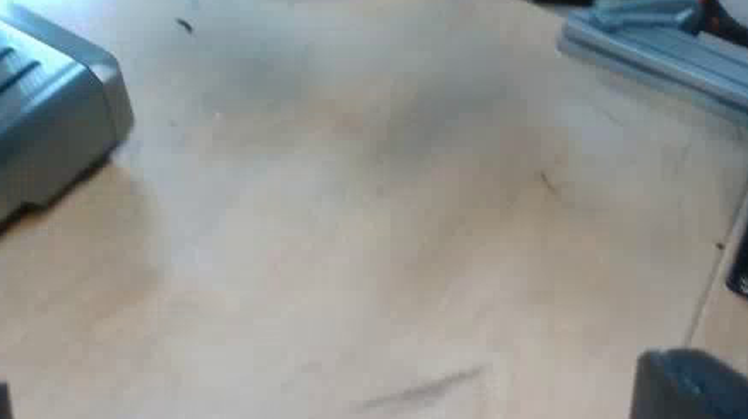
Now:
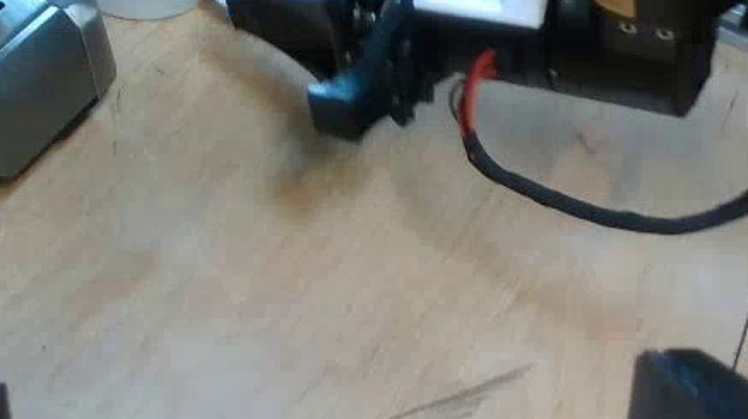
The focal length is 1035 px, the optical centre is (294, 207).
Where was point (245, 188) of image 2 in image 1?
[243, 218]
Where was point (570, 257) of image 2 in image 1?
[530, 276]
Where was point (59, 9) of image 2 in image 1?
[85, 67]
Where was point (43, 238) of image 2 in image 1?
[68, 257]
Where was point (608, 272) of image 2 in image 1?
[564, 289]
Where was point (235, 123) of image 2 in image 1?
[236, 166]
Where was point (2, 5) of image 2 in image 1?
[38, 64]
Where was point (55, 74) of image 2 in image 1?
[80, 119]
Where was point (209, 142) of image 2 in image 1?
[213, 181]
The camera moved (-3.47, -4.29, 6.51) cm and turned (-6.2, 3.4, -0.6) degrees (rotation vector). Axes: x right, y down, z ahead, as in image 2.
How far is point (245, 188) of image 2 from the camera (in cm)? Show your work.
Same point in image 1: (243, 218)
Lens distortion: small
With the camera's turn undone = (243, 218) rotated by (6.2, -3.4, 0.6) degrees = (181, 105)
Parallax in y = 105 - 188 = -83 px
Pixels from centre = 105 - 207 = -102 px
Depth = (focal length * move down - pixels from centre * move ahead) / parallax = (1035 * (-4.29) - (-102) * 6.51) / (-83) = (-4440.15 - (-664.02)) / (-83) = -3776.13 / (-83) = 45.5 cm
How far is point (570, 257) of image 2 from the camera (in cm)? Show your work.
Same point in image 1: (530, 276)
Lens distortion: small
With the camera's turn undone = (530, 276) rotated by (6.2, -3.4, 0.6) degrees = (466, 166)
Parallax in x = 466 - 570 = -104 px
Pixels from centre = 466 - 294 = 172 px
Depth = (focal length * move right - pixels from centre * move ahead) / parallax = (1035 * (-3.47) - 172 * 6.51) / (-104) = (-3591.45 - 1119.72) / (-104) = -4711.17 / (-104) = 45.3 cm
